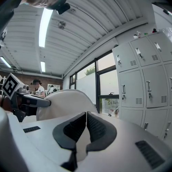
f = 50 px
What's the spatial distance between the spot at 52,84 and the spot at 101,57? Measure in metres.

4.024 m

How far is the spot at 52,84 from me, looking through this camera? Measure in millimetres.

3820 mm

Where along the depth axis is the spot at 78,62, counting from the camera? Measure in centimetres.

246.8 cm

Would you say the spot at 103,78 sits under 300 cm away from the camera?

yes

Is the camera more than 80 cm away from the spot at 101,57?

yes

